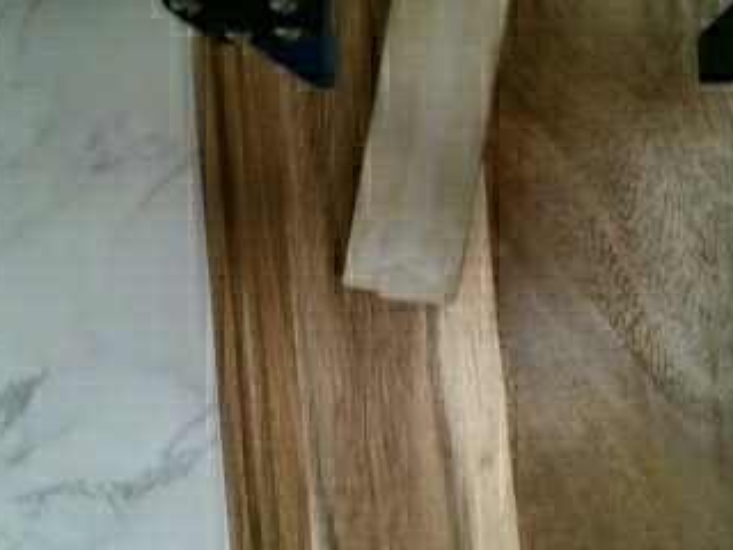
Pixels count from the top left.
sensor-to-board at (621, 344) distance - 209 mm.
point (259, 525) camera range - 229 mm.
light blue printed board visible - Nope.
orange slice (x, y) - Not in the image.
